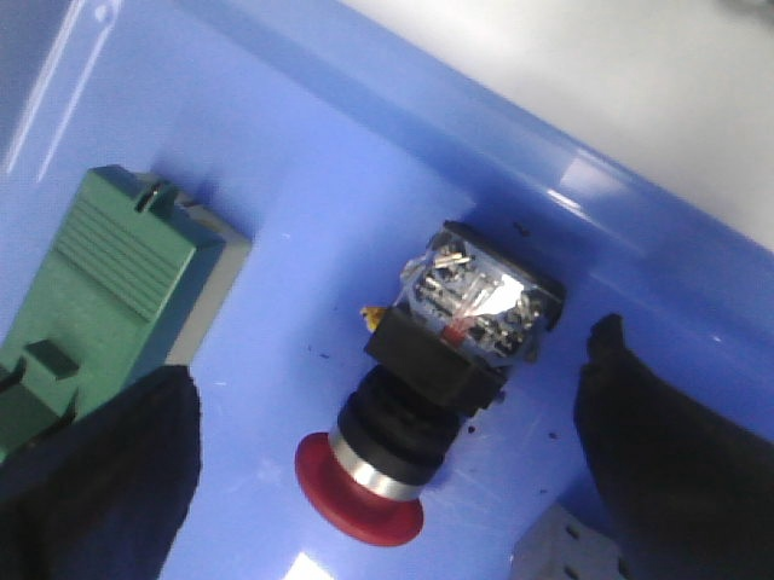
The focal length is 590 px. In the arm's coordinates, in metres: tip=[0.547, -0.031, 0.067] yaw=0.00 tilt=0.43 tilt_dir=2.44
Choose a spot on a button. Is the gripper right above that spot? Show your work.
Button: pixel (423, 392)
Where the gripper would land: (412, 405)
Gap right in the picture ≈ 0.002 m
Gap up in the picture ≈ 0.003 m
Picture right, in the arm's axes = (cos(yaw), sin(yaw)) = (cos(0.00), sin(0.00)) = (1.000, 0.000)
Picture up, in the arm's axes = (-sin(yaw), cos(yaw)) = (0.000, 1.000)
Move = gap right × picture right + gap up × picture up = 0.002 × (1.000, 0.000) + 0.003 × (0.000, 1.000) = (0.002, 0.003) m
New position = tip + move = (0.547, -0.031) + (0.002, 0.003) = (0.549, -0.028) m
Length of the move = √(0.002² + 0.003²) = 0.004 m
Lined up (within 0.02 m)? 0.004 < 0.02, so yes
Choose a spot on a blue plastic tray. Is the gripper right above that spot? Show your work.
Blue plastic tray: pixel (304, 158)
Where the gripper would land: (412, 405)
Gap right in the picture ≈ -0.041 m
Gap up in the picture ≈ 0.058 m
Picture right, in the arm's axes = (cos(yaw), sin(yaw)) = (cos(0.00), sin(0.00)) = (1.000, 0.000)
Picture up, in the arm's axes = (-sin(yaw), cos(yaw)) = (0.000, 1.000)
Move = gap right × picture right + gap up × picture up = -0.041 × (1.000, 0.000) + 0.058 × (0.000, 1.000) = (-0.041, 0.058) m
New position = tip + move = (0.547, -0.031) + (-0.041, 0.058) = (0.506, 0.027) m
Length of the move = √((-0.041)² + 0.058²) = 0.071 m
Lined up (within 0.02 m)? 0.071 ≥ 0.02, so no
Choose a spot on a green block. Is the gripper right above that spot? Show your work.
Green block: pixel (115, 291)
Where the gripper would land: (412, 405)
Gap right in the picture ≈ -0.079 m
Gap up in the picture ≈ 0.021 m
Picture right, in the arm's axes = (cos(yaw), sin(yaw)) = (cos(0.00), sin(0.00)) = (1.000, 0.000)
Picture up, in the arm's axes = (-sin(yaw), cos(yaw)) = (0.000, 1.000)
Move = gap right × picture right + gap up × picture up = -0.079 × (1.000, 0.000) + 0.021 × (0.000, 1.000) = (-0.079, 0.021) m
New position = tip + move = (0.547, -0.031) + (-0.079, 0.021) = (0.468, -0.010) m
Length of the move = √((-0.079)² + 0.021²) = 0.082 m
Lined up (within 0.02 m)? 0.082 ≥ 0.02, so no
